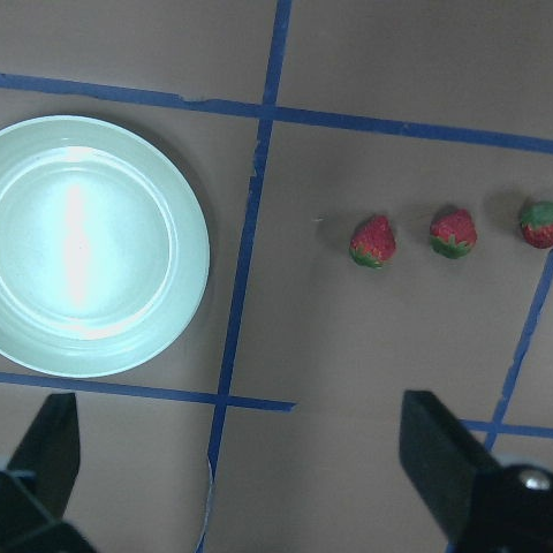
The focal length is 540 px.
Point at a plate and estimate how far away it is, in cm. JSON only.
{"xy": [73, 254], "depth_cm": 40.8}
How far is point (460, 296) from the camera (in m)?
0.43
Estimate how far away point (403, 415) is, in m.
0.14
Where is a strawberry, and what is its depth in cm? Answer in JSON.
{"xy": [372, 241], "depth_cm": 38.5}
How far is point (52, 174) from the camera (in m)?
0.39
